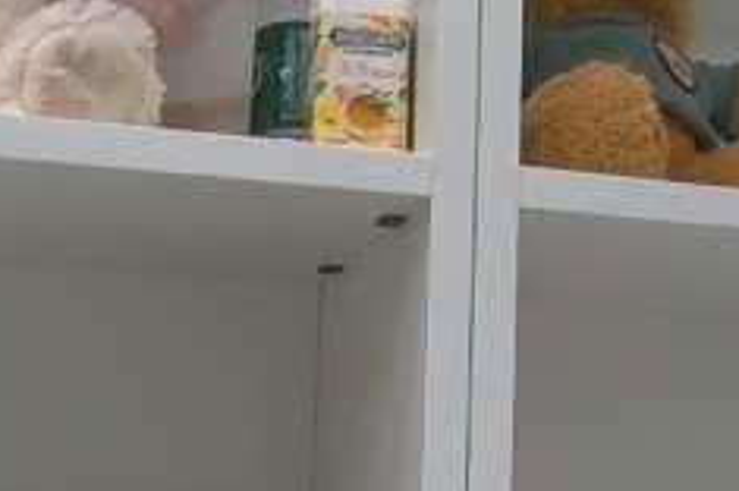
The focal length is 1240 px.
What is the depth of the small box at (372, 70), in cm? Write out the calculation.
Actual size ≈ 4.2 cm
Edges: (316, 70), (410, 70)
Size in pixels = 410 - 316 = 94 px
Depth = focal length * actual size / size in pixels = 1240 * 4.2 / 94 = 55.4 cm
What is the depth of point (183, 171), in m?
0.487
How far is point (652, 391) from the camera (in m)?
0.774
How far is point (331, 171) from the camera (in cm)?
50.0
